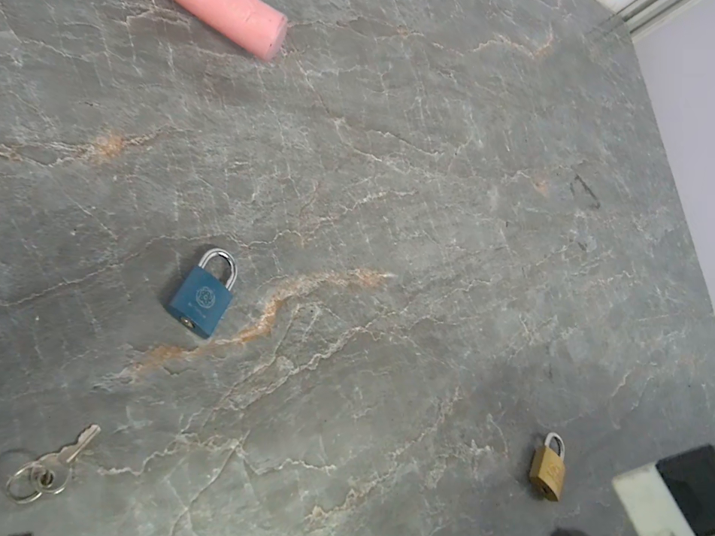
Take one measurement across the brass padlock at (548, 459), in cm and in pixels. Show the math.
Physical size ≈ 4.5 cm
Endpoints: (543, 497), (553, 432)
Size in pixels = √((553 - 543)² + (497 - 432)²) = 66 px
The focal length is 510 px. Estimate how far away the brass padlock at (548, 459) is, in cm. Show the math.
Distance = focal length · physical size / size in pixels = 510 · 4.5 / 66 = 34.8 cm
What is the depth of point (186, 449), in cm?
23.0
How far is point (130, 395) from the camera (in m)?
0.22
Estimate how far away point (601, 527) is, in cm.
37.0
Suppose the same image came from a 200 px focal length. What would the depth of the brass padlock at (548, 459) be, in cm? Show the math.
Distance = focal length · physical size / size in pixels = 200 · 4.5 / 66 = 13.6 cm
